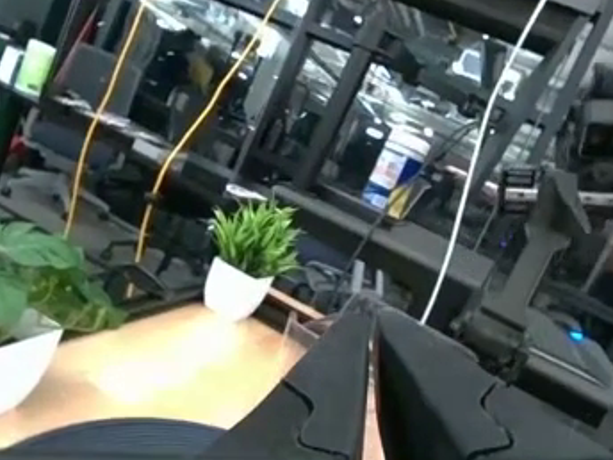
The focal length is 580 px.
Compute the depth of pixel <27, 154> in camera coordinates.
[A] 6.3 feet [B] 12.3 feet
B
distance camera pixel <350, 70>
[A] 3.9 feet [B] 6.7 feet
A
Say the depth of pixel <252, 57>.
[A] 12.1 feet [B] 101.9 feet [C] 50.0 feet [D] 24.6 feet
A
